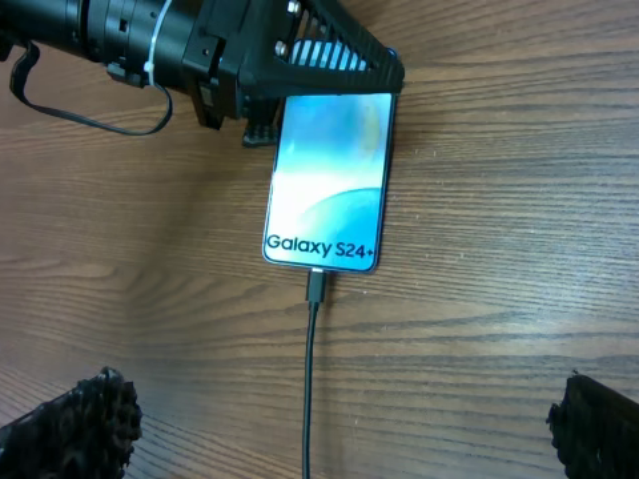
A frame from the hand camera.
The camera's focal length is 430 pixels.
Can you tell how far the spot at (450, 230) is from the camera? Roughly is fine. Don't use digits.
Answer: ten inches
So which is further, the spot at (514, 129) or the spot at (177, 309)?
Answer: the spot at (177, 309)
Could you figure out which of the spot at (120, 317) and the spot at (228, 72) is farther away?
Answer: the spot at (120, 317)
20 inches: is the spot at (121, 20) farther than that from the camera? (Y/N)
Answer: N
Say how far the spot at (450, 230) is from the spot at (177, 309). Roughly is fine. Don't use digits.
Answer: nine inches
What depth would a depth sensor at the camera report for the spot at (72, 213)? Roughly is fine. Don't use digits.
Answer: nineteen inches
